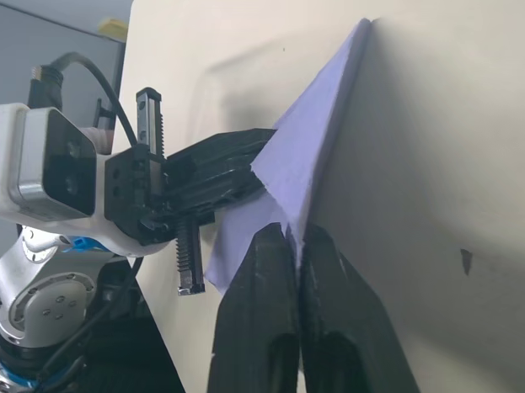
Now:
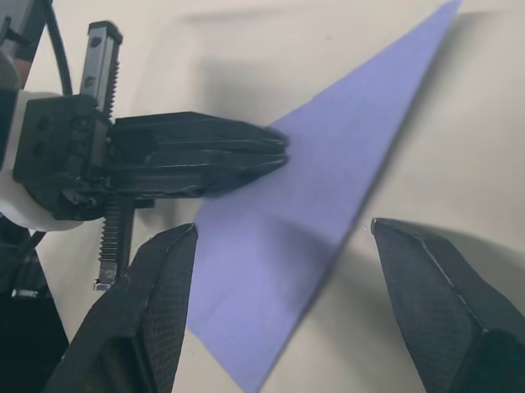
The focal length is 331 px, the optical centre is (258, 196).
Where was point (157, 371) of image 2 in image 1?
on the gripper
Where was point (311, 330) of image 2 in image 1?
hidden
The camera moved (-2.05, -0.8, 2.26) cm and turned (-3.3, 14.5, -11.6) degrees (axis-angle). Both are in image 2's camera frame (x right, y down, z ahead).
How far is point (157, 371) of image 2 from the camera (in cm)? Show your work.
Match in image 1: it moves with the camera, so can't triangulate
Depth ≈ 6.5 cm
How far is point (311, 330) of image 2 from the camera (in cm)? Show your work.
Match in image 1: hidden, so can't triangulate
Depth ≈ 11.9 cm
